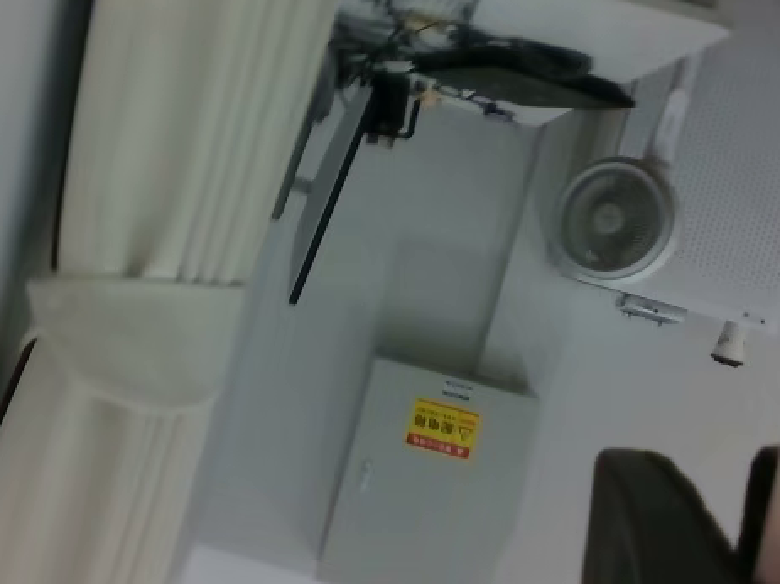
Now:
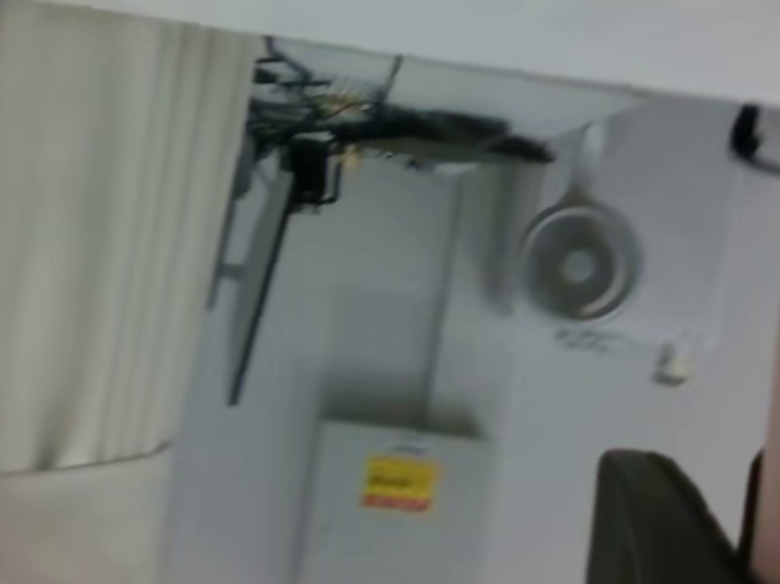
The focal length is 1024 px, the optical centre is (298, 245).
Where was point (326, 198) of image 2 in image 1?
[402, 133]
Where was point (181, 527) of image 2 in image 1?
[227, 446]
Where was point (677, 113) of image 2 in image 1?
[765, 90]
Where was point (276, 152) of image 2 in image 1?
[356, 81]
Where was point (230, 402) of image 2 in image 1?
[290, 300]
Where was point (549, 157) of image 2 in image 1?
[627, 103]
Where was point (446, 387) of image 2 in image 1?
[500, 342]
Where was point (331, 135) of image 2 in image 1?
[413, 65]
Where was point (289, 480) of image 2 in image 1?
[335, 413]
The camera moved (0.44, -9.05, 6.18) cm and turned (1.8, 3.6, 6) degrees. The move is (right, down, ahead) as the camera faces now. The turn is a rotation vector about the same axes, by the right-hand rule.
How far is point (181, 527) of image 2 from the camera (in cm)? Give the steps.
Same point in image 1: (227, 446)
Lens distortion: small
Corrected for the turn = (227, 446) rotated by (-1.8, -3.6, -6) degrees = (185, 491)
Shift in y = 491 - 527 = -36 px
Pixels from centre = 491 - 245 = 246 px
Depth = (focal length × move down - pixels from centre × move ahead) / shift = (1024 × (-9.05) - 246 × 6.18) / (-36) = (-9267.2 - 1520.28) / (-36) = -10787.48 / (-36) = 299.7 cm
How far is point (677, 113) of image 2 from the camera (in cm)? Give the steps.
Same point in image 1: (765, 90)
Lens distortion: small
Corrected for the turn = (765, 90) rotated by (-1.8, -3.6, -6) degrees = (671, 83)
Shift in y = 83 - 113 = -30 px
Pixels from centre = 83 - 245 = -162 px
Depth = (focal length × move down - pixels from centre × move ahead) / shift = (1024 × (-9.05) - (-162) × 6.18) / (-30) = (-9267.2 - (-1001.16)) / (-30) = -8266.04 / (-30) = 275.5 cm
